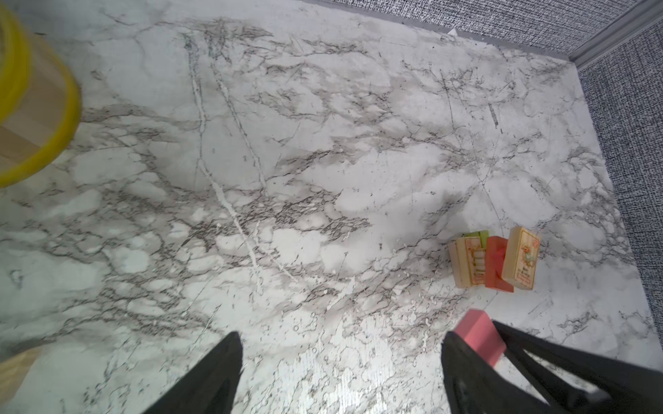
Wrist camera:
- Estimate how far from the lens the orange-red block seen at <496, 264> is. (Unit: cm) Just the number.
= 26.7
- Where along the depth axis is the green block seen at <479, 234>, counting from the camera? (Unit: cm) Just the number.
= 31.3
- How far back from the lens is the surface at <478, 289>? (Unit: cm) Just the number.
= 32.4
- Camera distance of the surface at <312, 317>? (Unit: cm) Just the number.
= 26.2
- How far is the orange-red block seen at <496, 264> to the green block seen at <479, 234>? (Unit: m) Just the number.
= 0.055
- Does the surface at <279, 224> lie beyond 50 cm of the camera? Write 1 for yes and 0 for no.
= 0
